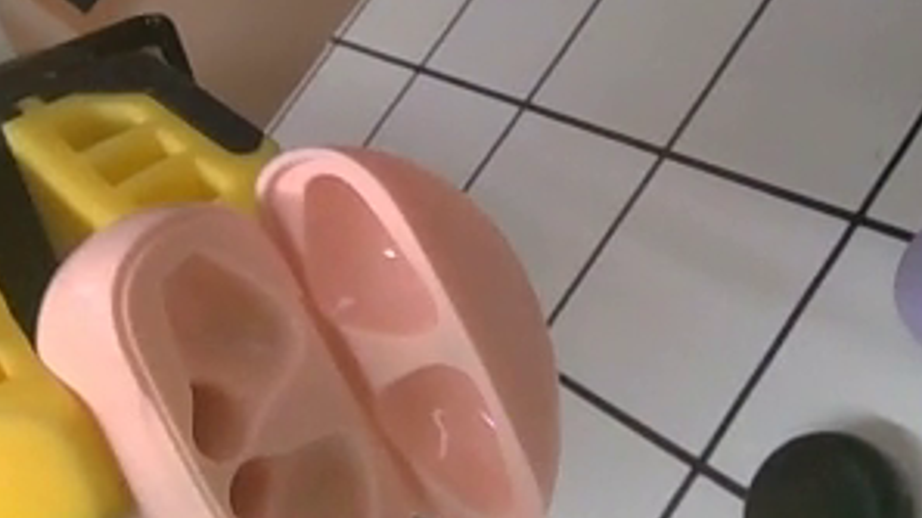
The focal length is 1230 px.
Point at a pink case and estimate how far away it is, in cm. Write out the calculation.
Position in the image: (311, 373)
Edge pixels: (134, 488), (522, 272)
Size in the image = √((522 - 134)² + (488 - 272)²) = 444 px
True size ≈ 4.4 cm
Distance = focal length · true size / size in the image = 1230 · 4.4 / 444 = 12.2 cm
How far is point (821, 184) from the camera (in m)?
0.440
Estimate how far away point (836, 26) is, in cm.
47.9
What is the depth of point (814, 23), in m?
0.488
